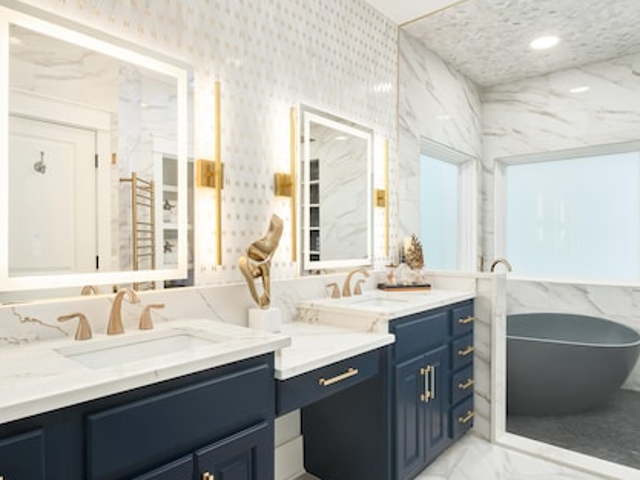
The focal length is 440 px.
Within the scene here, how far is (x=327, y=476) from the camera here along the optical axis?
218cm

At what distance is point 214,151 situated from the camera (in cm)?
191

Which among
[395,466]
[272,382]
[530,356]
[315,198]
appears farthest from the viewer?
[530,356]

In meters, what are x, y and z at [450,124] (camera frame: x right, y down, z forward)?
(1.09, -0.96, 3.71)

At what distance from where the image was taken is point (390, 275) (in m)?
2.82

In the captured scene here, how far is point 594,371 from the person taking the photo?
294 cm

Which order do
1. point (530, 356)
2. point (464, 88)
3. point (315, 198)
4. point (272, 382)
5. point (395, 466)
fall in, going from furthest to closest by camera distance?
1. point (464, 88)
2. point (530, 356)
3. point (315, 198)
4. point (395, 466)
5. point (272, 382)

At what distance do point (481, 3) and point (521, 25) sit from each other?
0.48 meters

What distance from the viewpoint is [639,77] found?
140 inches

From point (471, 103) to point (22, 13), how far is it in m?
3.64

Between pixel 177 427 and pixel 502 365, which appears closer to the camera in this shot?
pixel 177 427

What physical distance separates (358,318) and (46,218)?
1.31 meters

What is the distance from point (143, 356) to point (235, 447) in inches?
18.4

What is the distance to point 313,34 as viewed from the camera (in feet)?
7.95

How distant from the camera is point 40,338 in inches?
53.6

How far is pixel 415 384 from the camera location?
2147 millimetres

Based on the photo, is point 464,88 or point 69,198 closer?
point 69,198

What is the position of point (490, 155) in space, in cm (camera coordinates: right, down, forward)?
(165, -82, 430)

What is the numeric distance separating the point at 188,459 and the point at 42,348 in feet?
1.81

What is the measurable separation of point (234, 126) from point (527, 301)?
130 inches

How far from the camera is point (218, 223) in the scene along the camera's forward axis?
191 centimetres

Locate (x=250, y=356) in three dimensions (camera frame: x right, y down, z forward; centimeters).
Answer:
(-21, 35, 130)

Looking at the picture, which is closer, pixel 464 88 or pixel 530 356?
pixel 530 356
